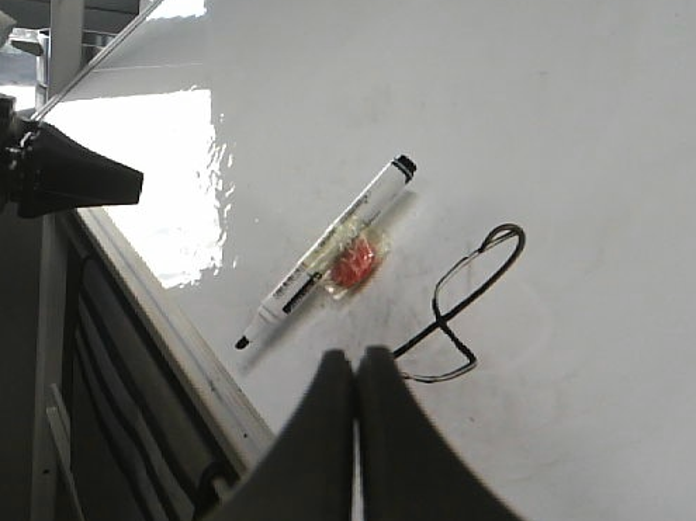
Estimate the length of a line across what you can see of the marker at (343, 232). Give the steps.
Physical span ≈ 13.9 cm
Endpoints: (238, 348), (410, 159)
Span in pixels = √((410 − 238)² + (348 − 159)²) = 256 px
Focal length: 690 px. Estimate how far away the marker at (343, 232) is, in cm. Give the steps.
Depth = focal length × physical span ÷ span in pixels = 690 × 13.9 ÷ 256 = 37.5 cm
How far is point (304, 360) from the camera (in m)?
0.367
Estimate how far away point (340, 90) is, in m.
0.522
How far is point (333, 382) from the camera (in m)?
0.097
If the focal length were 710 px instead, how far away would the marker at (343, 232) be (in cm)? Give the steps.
Depth = focal length × physical span ÷ span in pixels = 710 × 13.9 ÷ 256 = 38.6 cm
